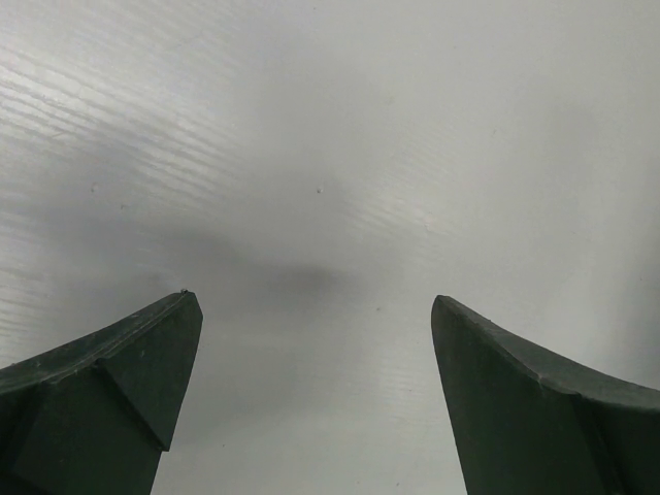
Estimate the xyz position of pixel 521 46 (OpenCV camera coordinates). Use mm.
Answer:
(105, -110, 245)

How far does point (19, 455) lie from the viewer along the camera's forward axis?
0.063m

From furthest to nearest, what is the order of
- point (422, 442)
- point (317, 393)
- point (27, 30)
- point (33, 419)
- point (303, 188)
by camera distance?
point (422, 442)
point (317, 393)
point (303, 188)
point (27, 30)
point (33, 419)

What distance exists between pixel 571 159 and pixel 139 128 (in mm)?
248

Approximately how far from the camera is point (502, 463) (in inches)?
3.49

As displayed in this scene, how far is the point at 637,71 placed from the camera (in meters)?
0.293

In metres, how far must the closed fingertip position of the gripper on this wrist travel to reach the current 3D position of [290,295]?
0.058

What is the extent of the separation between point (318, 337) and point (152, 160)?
0.109 meters

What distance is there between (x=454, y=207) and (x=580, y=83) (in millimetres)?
118

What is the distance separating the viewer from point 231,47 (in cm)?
17.7

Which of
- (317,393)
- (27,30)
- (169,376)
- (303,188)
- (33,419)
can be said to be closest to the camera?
(33,419)

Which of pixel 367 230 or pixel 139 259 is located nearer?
pixel 139 259

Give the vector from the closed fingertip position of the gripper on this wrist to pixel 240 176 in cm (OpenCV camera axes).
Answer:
(-3.2, -4.8, 3.8)

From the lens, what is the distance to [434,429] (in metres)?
0.262

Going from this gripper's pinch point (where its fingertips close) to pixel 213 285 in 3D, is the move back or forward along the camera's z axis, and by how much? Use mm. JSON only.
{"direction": "forward", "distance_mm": 40}

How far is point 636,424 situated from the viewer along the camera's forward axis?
5.1 centimetres

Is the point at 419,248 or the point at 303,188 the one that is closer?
the point at 303,188

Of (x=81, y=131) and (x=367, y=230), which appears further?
(x=367, y=230)

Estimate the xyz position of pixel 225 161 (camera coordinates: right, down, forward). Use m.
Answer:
(-0.043, -0.035, 0.183)

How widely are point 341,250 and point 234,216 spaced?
54 mm

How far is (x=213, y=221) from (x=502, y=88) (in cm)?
17.1

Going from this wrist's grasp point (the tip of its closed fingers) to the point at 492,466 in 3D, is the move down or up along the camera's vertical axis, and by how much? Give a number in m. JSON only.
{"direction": "down", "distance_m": 0.029}

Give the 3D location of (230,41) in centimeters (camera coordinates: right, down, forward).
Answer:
(-3.9, -8.1, 17.7)

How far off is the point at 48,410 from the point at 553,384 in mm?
82

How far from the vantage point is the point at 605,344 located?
0.327 m

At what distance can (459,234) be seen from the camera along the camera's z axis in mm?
246

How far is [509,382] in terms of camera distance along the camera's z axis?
8.6cm
